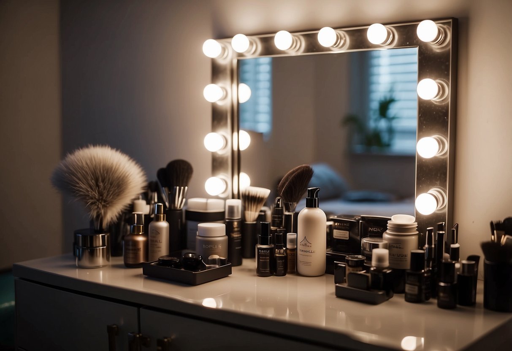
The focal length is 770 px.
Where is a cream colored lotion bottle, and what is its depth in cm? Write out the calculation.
Pixel: (311, 237)
Endpoints: (310, 276), (312, 187)
Size in the image = √((312 − 310)² + (276 − 187)²) = 89 px
Actual size ≈ 16.3 cm
Depth = focal length × actual size / size in the image = 770 × 16.3 / 89 = 141.0 cm
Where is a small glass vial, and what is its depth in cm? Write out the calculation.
Pixel: (280, 256)
Endpoints: (278, 231), (280, 276)
Size in the image = √((280 − 278)² + (276 − 231)²) = 45 px
Actual size ≈ 8.4 cm
Depth = focal length × actual size / size in the image = 770 × 8.4 / 45 = 143.7 cm
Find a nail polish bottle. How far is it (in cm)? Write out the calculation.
Pixel: (447, 286)
Endpoints: (446, 308), (448, 261)
Size in the image = √((448 − 446)² + (308 − 261)²) = 47 px
Actual size ≈ 7.7 cm
Depth = focal length × actual size / size in the image = 770 × 7.7 / 47 = 126.1 cm
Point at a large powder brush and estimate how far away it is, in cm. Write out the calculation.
Pixel: (100, 181)
Endpoints: (57, 166), (137, 194)
Size in the image = √((137 − 57)² + (194 − 166)²) = 85 px
Actual size ≈ 16.7 cm
Depth = focal length × actual size / size in the image = 770 × 16.7 / 85 = 151.3 cm
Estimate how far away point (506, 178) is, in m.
1.382
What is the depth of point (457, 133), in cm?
142.1
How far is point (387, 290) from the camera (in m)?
1.284
